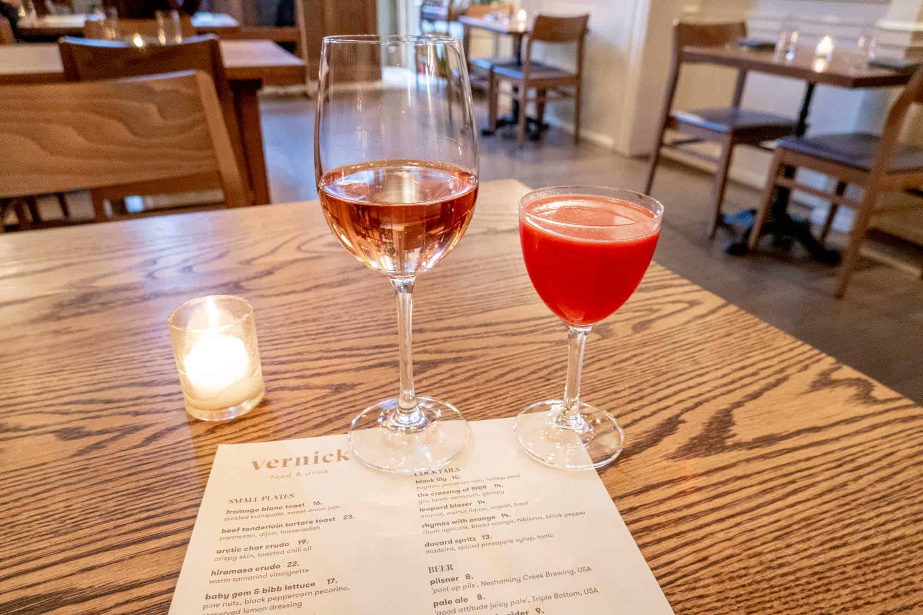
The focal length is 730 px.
From point (x=347, y=89), how far is the paper menu at (x=410, y=536)?
(A) 22 cm (B) 38 cm (C) 67 cm
A
Guess how far the lit candle at (x=217, y=356) is from the lens.
(A) 41 cm (B) 63 cm
A
From the camera's point of view, which is nearer: the paper menu or point (x=42, y=385)?
(A) point (x=42, y=385) (B) the paper menu
B
